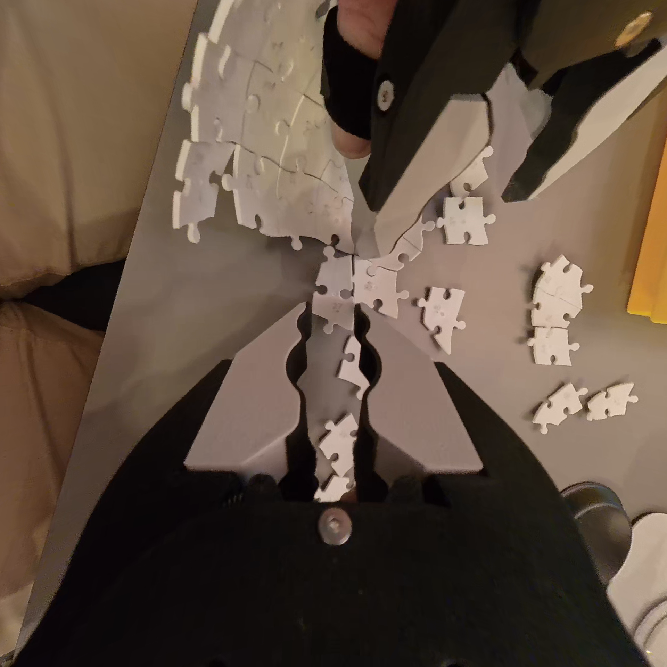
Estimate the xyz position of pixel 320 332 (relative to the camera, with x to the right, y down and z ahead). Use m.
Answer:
(-0.007, 0.000, 0.164)

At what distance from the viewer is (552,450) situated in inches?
8.20

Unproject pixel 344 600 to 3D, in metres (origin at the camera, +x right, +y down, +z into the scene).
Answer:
(0.002, 0.040, 0.041)

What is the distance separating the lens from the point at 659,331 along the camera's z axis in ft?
0.70

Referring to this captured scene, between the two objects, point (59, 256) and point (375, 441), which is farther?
point (59, 256)

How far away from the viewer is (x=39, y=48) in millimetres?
154

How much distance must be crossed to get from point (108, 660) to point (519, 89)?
0.27 m

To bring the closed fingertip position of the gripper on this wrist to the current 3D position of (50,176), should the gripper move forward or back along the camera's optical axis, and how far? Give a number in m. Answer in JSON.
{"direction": "forward", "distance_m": 0.022}

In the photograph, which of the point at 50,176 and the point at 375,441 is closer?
the point at 375,441

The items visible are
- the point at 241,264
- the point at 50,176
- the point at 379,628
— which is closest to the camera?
the point at 379,628

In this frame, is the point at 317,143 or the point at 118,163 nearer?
the point at 317,143

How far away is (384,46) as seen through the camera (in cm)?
6.4

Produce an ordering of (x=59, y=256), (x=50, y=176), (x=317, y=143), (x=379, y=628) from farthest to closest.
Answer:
(x=59, y=256)
(x=50, y=176)
(x=317, y=143)
(x=379, y=628)

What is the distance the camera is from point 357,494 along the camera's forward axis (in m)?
0.18

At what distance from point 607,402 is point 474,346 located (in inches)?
4.81

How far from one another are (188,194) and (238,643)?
0.389 ft

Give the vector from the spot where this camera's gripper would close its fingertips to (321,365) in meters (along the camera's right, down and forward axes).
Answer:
(-0.008, 0.034, 0.014)

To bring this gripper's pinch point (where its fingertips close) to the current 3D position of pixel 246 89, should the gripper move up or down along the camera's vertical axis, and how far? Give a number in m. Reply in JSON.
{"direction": "up", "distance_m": 0.067}

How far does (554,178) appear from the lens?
0.13 meters

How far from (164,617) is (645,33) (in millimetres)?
150

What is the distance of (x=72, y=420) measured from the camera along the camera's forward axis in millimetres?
200

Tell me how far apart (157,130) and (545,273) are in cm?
27.4

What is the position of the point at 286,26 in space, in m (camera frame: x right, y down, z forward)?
(-0.015, -0.098, 0.089)

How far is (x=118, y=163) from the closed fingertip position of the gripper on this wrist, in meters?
0.18

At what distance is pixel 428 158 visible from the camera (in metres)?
0.08

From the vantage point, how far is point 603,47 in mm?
65

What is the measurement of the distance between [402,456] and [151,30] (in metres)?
0.28
